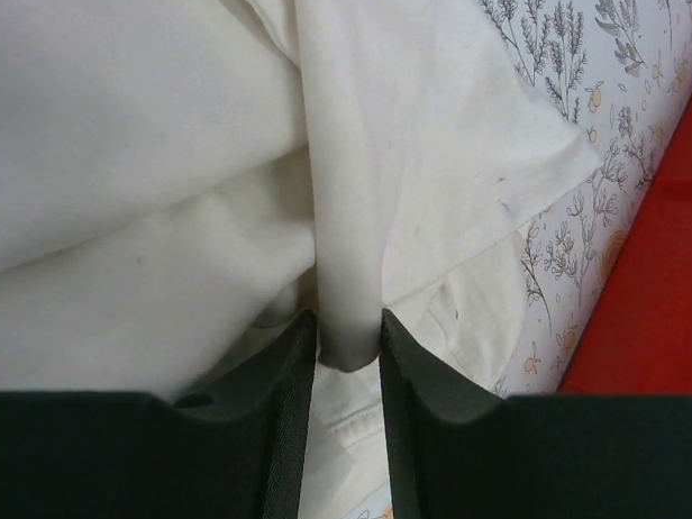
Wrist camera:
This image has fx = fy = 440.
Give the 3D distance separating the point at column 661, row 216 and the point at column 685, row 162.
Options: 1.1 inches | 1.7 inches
1.7 inches
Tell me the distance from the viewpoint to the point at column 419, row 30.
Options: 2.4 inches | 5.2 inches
5.2 inches
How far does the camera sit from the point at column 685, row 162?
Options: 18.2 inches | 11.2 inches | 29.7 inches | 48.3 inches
11.2 inches
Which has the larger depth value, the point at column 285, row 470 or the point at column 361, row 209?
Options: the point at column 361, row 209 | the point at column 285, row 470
the point at column 361, row 209
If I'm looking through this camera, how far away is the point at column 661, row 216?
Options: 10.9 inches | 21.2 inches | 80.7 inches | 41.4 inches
10.9 inches
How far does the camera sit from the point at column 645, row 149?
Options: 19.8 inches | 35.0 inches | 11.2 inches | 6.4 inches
11.2 inches
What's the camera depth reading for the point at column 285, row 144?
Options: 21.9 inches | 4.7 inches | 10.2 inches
4.7 inches
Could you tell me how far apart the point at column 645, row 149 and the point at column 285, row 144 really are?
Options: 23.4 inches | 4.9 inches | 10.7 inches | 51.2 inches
10.7 inches
